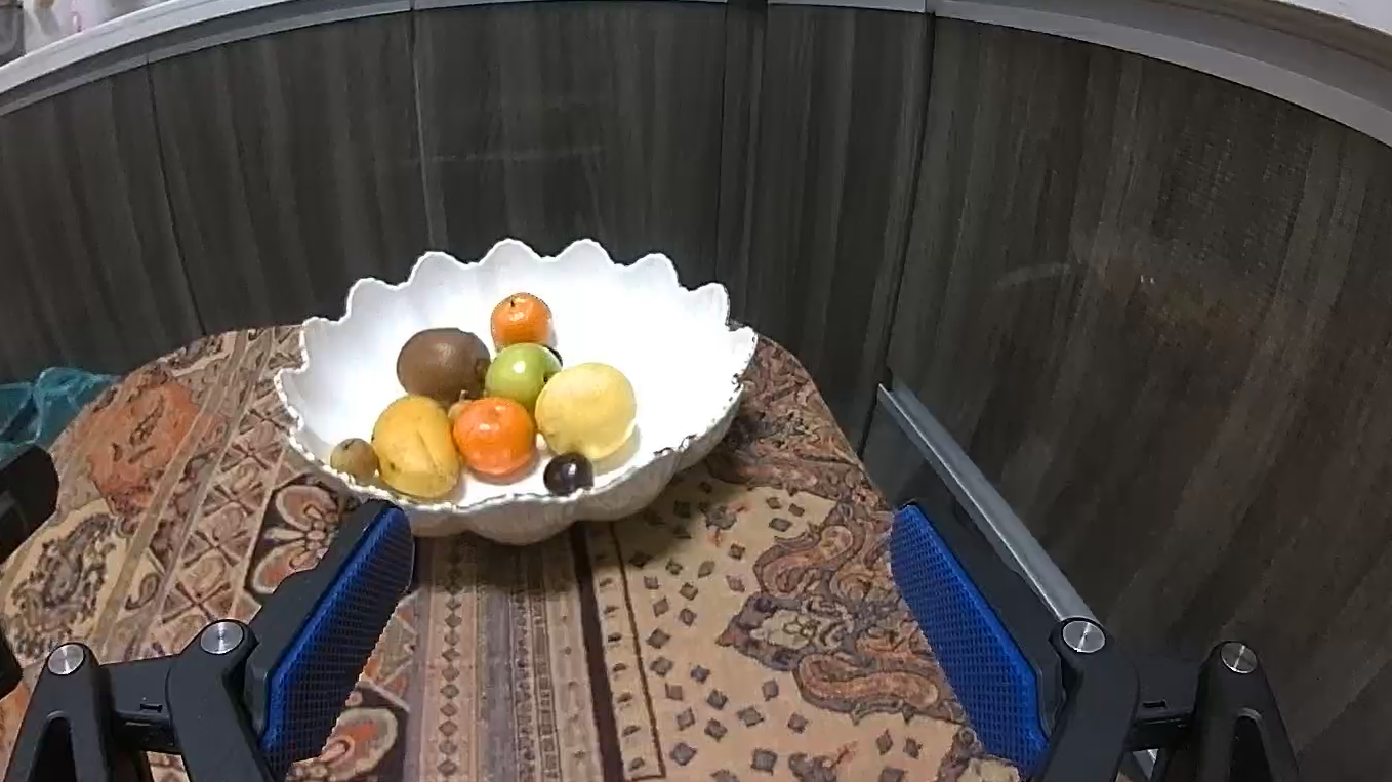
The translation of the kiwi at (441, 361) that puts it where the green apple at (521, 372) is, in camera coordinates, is 5 cm right, 1 cm down and 0 cm back.
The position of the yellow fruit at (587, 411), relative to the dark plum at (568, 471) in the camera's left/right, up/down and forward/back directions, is 1 cm right, 3 cm up and 1 cm forward.
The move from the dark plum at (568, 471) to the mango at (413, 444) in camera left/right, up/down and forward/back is 8 cm left, 1 cm up and 0 cm back.
